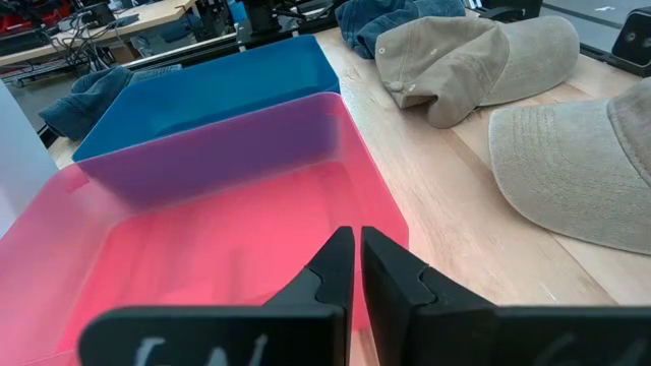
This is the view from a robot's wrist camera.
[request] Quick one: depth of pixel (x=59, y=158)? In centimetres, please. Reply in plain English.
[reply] In camera coordinates, pixel (x=59, y=158) has a depth of 46 cm.
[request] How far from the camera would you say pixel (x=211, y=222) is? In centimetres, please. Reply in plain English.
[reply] The distance from the camera to pixel (x=211, y=222) comes out to 30 cm.
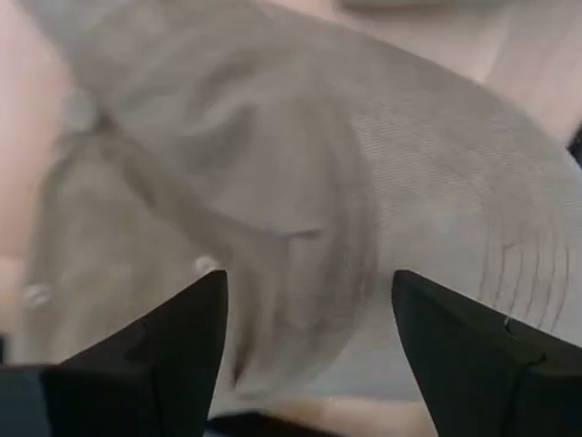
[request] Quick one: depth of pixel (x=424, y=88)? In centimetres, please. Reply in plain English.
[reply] In camera coordinates, pixel (x=424, y=88) has a depth of 13 cm.
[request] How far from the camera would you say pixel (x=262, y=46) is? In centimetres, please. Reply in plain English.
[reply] The distance from the camera to pixel (x=262, y=46) comes out to 13 cm.
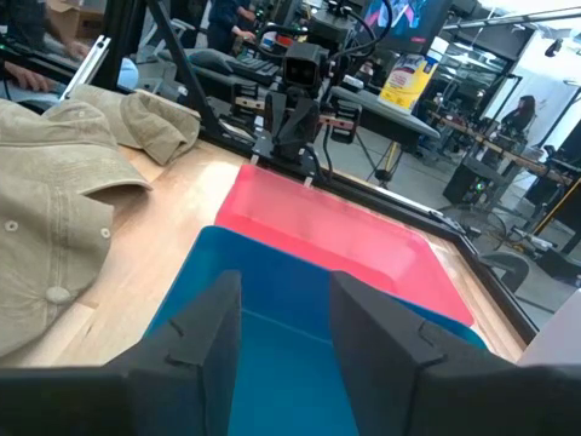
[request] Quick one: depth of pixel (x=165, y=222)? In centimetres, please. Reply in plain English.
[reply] In camera coordinates, pixel (x=165, y=222) has a depth of 44 cm.
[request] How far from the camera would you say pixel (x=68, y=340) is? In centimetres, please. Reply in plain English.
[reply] The distance from the camera to pixel (x=68, y=340) comes out to 26 cm.
